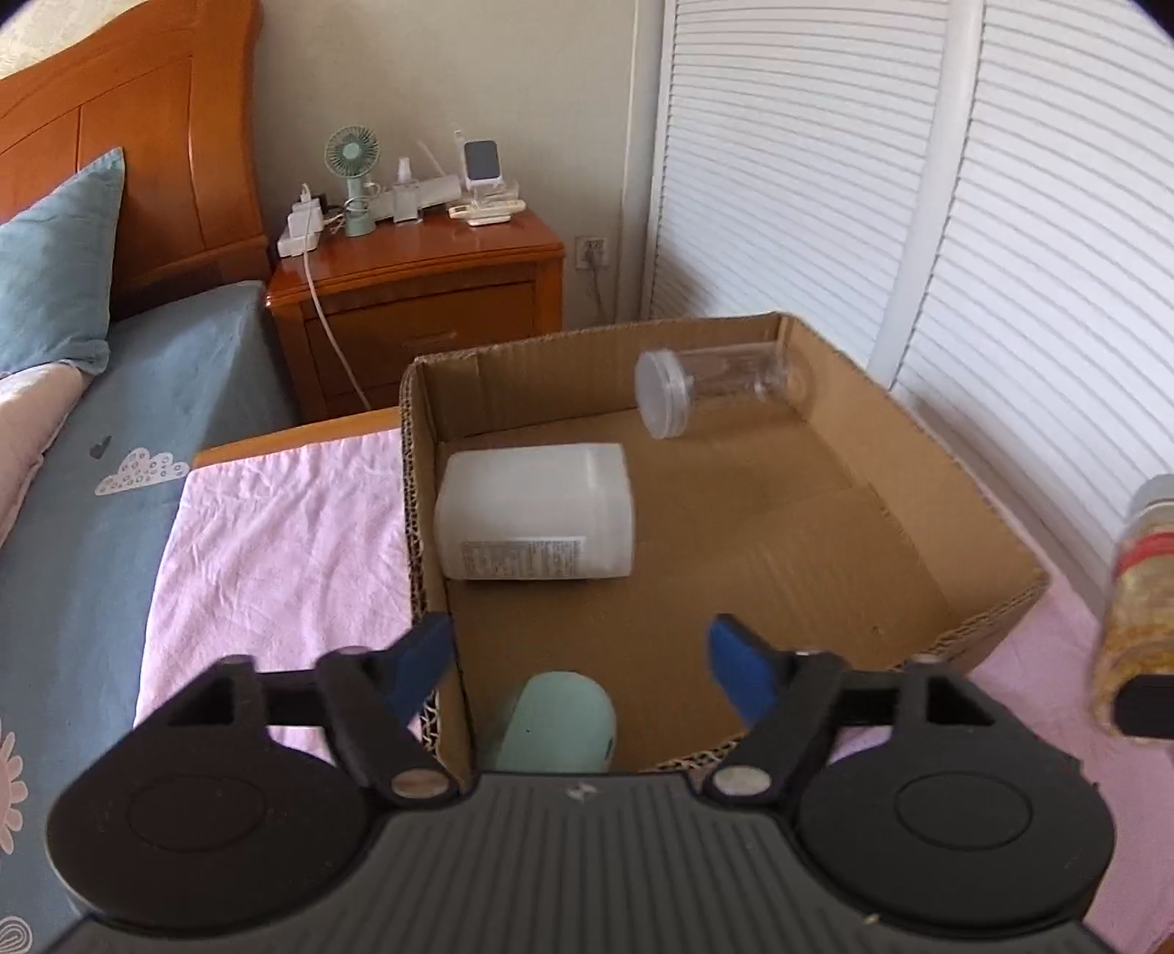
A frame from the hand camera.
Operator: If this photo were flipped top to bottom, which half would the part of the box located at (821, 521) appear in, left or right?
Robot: right
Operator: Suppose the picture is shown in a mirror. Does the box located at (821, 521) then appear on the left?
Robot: yes
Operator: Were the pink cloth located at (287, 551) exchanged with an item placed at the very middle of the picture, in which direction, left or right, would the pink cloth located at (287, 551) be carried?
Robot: right
